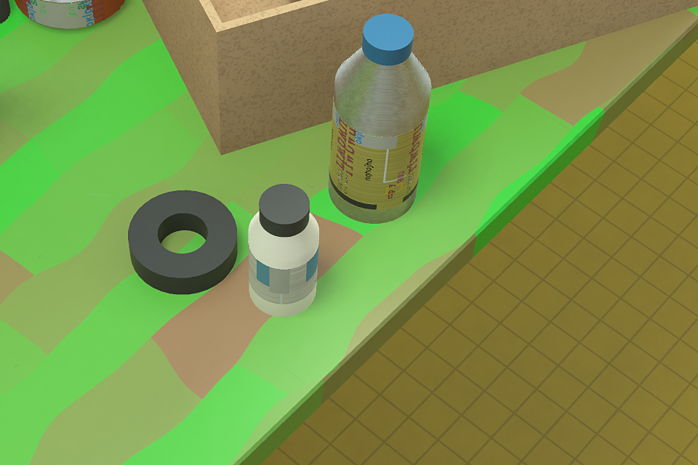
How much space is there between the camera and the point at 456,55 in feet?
3.269

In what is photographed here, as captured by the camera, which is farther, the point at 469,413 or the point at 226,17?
the point at 469,413

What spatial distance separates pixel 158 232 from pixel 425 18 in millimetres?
228

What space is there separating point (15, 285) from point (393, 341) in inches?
38.64

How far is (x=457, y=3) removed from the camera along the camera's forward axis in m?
0.952

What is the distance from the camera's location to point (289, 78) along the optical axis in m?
0.938

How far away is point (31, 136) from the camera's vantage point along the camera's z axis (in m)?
0.971

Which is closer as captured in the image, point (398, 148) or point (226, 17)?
point (398, 148)

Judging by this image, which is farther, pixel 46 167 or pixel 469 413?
pixel 469 413

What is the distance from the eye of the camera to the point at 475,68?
40.08 inches

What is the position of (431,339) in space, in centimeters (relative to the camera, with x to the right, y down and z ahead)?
(10.7, 13.9, 184.1)

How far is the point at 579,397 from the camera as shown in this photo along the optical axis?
1.802 meters

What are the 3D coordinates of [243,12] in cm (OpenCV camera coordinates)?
(-7.8, -16.2, 104.6)

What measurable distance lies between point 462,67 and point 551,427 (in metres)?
0.863

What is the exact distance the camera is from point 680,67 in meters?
2.149

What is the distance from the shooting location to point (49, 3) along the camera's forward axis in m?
1.006

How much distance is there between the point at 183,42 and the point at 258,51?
8.6 cm
